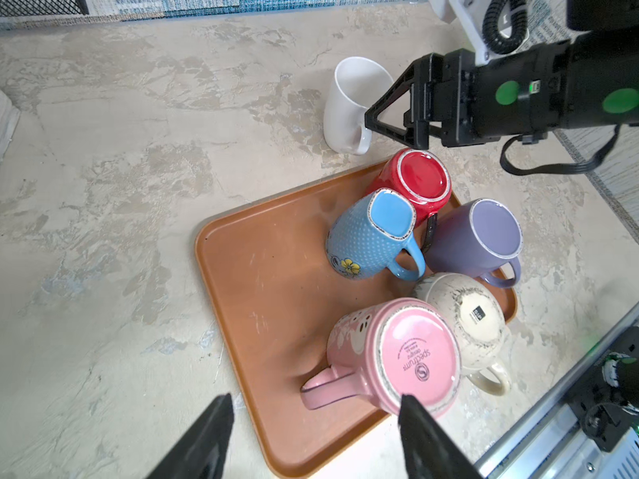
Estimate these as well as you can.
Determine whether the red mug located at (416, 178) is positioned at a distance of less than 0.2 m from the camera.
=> No
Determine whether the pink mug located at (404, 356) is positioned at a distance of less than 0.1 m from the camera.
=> No
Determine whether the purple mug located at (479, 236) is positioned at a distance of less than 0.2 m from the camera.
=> No
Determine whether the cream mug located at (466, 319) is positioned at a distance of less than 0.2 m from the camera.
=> No
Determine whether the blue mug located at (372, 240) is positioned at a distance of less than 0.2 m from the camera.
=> No
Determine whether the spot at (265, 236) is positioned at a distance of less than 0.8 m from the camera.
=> Yes
